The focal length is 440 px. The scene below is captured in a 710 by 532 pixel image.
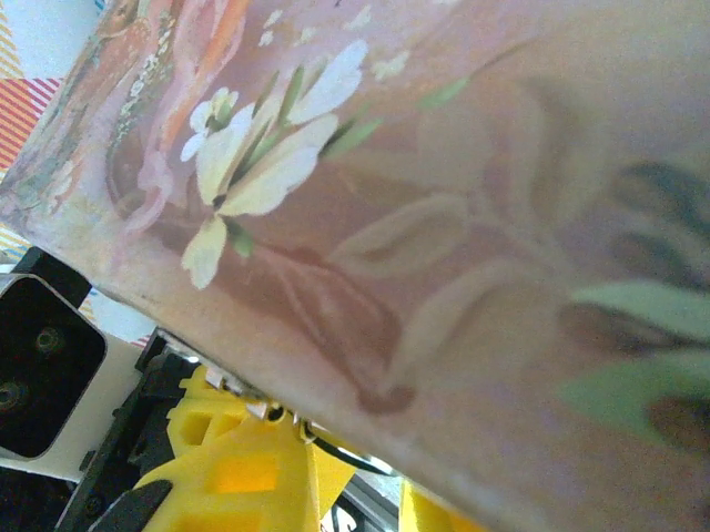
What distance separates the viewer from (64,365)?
0.134 meters

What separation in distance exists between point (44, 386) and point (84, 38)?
0.508m

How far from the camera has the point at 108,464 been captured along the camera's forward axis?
0.452 feet

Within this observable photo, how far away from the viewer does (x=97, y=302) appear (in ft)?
1.879

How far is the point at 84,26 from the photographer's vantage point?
0.484 m

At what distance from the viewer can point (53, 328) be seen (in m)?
0.132

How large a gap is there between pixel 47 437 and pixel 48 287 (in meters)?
0.044

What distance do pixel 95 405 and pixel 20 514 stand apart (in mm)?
67

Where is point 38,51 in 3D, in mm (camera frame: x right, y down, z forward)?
(-332, -231, 461)

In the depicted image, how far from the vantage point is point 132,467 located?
5.58 inches

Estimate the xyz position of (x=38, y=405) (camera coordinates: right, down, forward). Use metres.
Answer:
(-0.091, 0.040, 0.126)

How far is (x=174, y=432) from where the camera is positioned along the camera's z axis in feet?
0.442

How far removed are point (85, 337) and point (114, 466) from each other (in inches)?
1.68

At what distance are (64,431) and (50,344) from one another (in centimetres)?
3.3

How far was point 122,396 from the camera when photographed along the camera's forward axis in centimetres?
16.2

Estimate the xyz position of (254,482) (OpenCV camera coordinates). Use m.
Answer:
(-0.016, 0.036, 0.073)

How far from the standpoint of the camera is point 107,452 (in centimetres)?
14.1
